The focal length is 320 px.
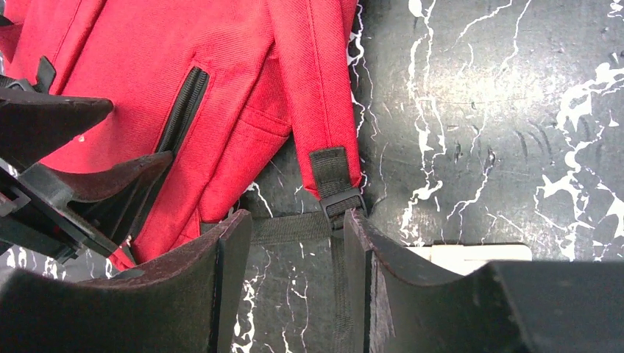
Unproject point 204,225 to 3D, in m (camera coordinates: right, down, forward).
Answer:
(-0.086, 0.036, 0.252)

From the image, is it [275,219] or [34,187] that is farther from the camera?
[275,219]

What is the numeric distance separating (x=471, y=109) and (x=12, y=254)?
0.704 meters

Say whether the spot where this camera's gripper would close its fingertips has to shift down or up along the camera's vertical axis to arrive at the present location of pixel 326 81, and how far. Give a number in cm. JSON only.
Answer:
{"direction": "up", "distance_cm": 8.0}

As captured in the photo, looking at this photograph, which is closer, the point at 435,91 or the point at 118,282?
the point at 118,282

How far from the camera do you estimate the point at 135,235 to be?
25.7cm

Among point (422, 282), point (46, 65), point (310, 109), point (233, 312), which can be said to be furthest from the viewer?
point (46, 65)

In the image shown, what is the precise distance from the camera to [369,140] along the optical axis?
25.4 cm

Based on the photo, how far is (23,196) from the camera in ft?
0.531

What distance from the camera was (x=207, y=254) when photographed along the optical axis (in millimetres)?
89

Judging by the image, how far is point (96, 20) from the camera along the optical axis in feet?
0.864

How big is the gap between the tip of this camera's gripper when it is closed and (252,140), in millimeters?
95

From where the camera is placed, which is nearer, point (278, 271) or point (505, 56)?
point (505, 56)

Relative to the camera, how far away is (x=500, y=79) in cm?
21.1

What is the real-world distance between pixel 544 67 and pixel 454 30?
62mm

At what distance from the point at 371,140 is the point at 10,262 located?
64.2 centimetres

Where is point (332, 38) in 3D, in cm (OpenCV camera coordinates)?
(1.2, -8.7, 19.5)

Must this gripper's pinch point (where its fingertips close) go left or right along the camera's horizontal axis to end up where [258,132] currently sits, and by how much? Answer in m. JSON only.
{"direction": "left", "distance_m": 0.030}

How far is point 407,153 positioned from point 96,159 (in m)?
0.262

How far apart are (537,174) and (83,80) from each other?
36.3 cm

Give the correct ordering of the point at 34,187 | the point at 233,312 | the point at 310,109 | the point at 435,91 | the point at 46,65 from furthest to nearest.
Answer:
1. the point at 46,65
2. the point at 435,91
3. the point at 310,109
4. the point at 34,187
5. the point at 233,312

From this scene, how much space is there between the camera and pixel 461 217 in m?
0.233

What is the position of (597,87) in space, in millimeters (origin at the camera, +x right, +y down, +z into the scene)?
(173, -56, 191)

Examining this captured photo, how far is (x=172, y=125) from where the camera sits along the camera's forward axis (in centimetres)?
22.8

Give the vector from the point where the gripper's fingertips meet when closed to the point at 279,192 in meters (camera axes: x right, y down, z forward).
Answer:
(-0.022, -0.006, 0.145)

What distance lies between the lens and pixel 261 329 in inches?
12.78
